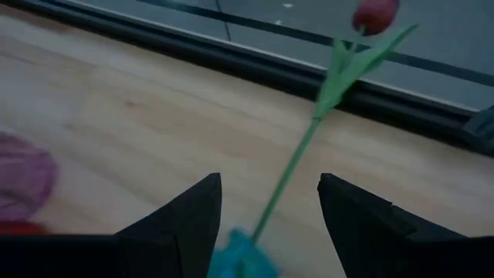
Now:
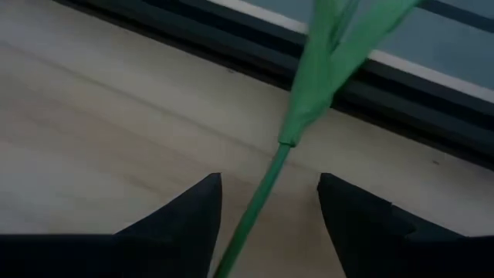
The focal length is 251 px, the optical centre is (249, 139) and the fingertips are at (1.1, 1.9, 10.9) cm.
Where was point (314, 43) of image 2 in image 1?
[329, 72]
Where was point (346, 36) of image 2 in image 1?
[348, 69]
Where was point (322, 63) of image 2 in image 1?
[335, 79]
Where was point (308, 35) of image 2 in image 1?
[328, 70]
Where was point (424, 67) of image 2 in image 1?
[401, 88]
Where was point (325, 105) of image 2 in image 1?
[337, 99]
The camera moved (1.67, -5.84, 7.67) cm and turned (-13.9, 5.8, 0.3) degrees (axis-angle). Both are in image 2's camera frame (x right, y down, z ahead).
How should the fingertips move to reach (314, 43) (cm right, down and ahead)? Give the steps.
In image 1: (329, 72)
Lens distortion: small
Corrected for the turn = (329, 72) rotated by (13.9, -5.8, -0.3) degrees = (308, 3)
Parallax in y = 3 - 43 = -40 px
Pixels from centre = 3 - 139 = -136 px
Depth = (focal length * move down - pixels from centre * move ahead) / parallax = (251 * (-5.84) - (-136) * 7.67) / (-40) = (-1465.84 - (-1043.12)) / (-40) = -422.72 / (-40) = 10.6 cm
Right of the camera = (x - centre x) * depth / focal length = (314 - 249) * 10.6 / 251 = 2.7 cm
Down from the camera = (y - centre y) * depth / focal length = (43 - 139) * 10.6 / 251 = -4.1 cm
From the fingertips = (right, down, depth) - fingertips = (2.7, -4.1, 10.6) - (1.1, 1.9, 10.9) = (1.6, -6.0, -0.3) cm
Is that point where the fingertips would close? no
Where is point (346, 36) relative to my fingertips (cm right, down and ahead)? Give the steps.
In image 1: (348, 69)
Lens distortion: small
Corrected for the turn = (348, 69) rotated by (13.9, -5.8, -0.3) degrees = (328, 1)
Parallax in y = 1 - 36 = -35 px
Pixels from centre = 1 - 139 = -138 px
Depth = (focal length * move down - pixels from centre * move ahead) / parallax = (251 * (-5.84) - (-138) * 7.67) / (-35) = (-1465.84 - (-1058.46)) / (-35) = -407.38 / (-35) = 11.6 cm
Right of the camera = (x - centre x) * depth / focal length = (346 - 249) * 11.6 / 251 = 4.5 cm
Down from the camera = (y - centre y) * depth / focal length = (36 - 139) * 11.6 / 251 = -4.8 cm
From the fingertips = (right, down, depth) - fingertips = (4.5, -4.8, 11.6) - (1.1, 1.9, 10.9) = (3.4, -6.7, 0.7) cm
Is that point where the fingertips would close? no
